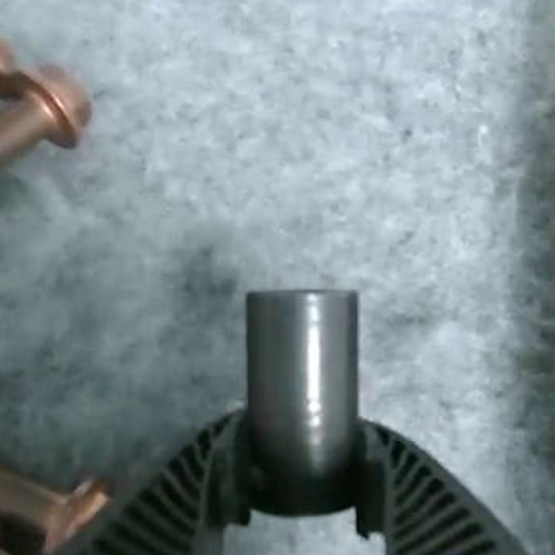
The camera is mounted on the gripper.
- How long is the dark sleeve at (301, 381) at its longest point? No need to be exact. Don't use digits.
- Four centimetres
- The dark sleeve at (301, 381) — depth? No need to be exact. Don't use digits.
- Twelve centimetres
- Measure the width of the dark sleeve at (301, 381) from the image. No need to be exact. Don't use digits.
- Two centimetres
